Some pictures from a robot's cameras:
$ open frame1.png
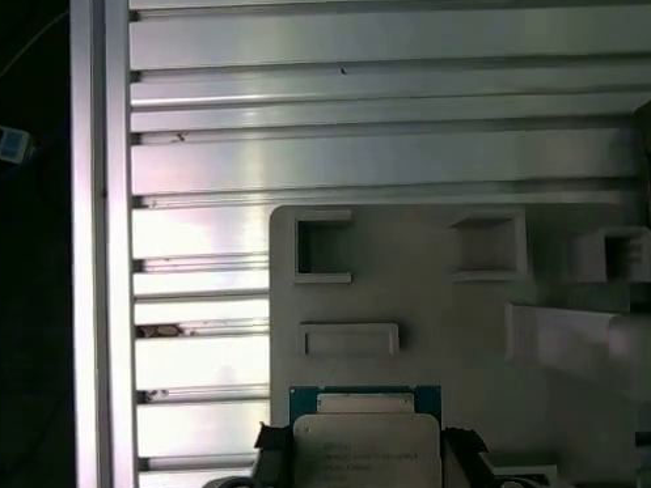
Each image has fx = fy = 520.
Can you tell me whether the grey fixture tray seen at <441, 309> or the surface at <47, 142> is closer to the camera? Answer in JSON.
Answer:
{"result": "grey fixture tray seen at <441, 309>"}
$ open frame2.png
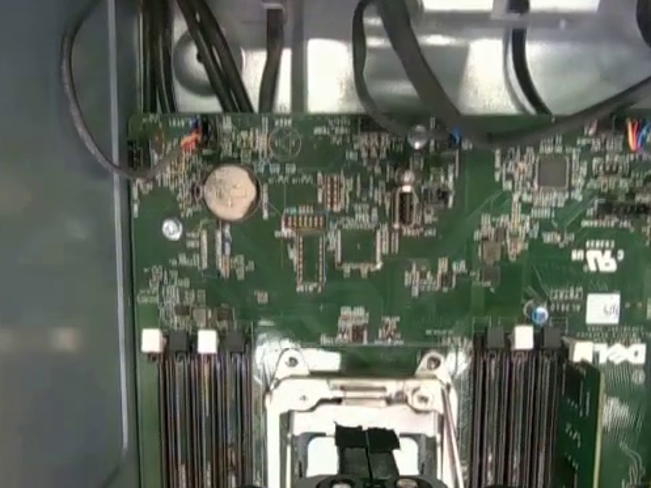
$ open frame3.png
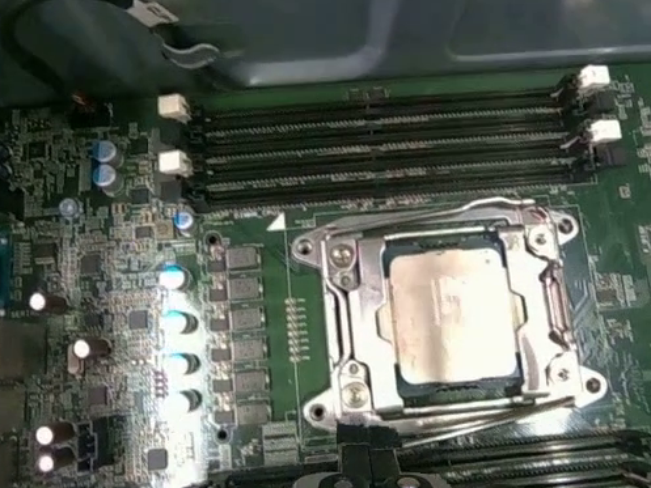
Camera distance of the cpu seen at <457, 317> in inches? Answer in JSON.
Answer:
{"result_in": 6.8}
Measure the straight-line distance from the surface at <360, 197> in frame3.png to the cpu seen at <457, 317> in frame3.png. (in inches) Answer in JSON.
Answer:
{"result_in": 2.1}
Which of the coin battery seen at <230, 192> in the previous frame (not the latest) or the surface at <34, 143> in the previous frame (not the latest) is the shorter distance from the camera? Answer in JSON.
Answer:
{"result": "surface at <34, 143> in the previous frame (not the latest)"}
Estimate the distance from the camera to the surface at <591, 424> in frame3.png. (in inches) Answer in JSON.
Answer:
{"result_in": 6.8}
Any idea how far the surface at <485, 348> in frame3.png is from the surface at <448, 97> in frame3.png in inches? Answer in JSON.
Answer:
{"result_in": 3.7}
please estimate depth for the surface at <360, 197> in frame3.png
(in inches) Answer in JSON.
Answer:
{"result_in": 7.5}
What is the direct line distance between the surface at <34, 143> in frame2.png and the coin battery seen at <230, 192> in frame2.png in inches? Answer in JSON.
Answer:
{"result_in": 2.7}
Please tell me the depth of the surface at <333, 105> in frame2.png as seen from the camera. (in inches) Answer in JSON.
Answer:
{"result_in": 8.4}
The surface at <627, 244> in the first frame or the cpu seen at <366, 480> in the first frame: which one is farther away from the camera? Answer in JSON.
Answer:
{"result": "surface at <627, 244> in the first frame"}
